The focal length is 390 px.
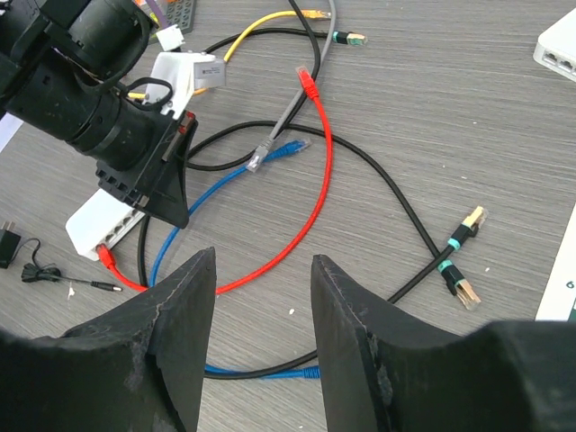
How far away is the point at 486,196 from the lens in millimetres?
364

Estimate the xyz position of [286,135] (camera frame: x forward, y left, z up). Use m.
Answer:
(0.462, 0.002, 0.095)

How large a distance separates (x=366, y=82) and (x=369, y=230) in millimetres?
189

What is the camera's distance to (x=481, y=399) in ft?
0.12

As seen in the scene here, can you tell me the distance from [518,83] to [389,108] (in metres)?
0.13

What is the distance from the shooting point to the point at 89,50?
0.838ft

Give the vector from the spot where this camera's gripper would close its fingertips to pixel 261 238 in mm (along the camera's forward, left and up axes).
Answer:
(262, 17, -6)

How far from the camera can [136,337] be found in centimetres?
6.8

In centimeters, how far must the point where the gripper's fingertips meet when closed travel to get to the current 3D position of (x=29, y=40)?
21.5

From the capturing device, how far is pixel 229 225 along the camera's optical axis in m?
0.43

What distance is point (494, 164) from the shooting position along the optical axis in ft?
1.23

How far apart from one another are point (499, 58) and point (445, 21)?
0.09 meters

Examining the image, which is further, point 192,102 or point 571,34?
point 192,102

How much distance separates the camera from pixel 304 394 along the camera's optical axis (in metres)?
0.33

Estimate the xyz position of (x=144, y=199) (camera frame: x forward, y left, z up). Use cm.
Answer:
(32.9, 12.4, 1.4)

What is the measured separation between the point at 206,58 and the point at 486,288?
0.31 m

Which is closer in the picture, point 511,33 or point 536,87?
point 536,87

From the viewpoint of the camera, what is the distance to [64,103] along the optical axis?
26.8 centimetres

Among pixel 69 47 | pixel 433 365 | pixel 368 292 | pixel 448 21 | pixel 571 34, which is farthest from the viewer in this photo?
pixel 448 21

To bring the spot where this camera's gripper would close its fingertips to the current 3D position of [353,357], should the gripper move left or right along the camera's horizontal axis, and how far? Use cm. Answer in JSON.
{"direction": "right", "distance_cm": 2.4}

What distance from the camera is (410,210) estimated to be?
374 millimetres

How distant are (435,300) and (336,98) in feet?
0.84

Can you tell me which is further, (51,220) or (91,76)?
(51,220)

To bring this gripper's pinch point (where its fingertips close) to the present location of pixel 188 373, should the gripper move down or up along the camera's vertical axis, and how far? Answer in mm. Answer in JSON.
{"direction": "down", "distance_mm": 25}

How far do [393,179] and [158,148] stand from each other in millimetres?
229

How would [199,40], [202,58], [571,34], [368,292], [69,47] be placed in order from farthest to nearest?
[199,40] > [571,34] > [202,58] > [69,47] > [368,292]

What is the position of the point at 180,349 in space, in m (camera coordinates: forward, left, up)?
(0.092, 0.026, -0.032)
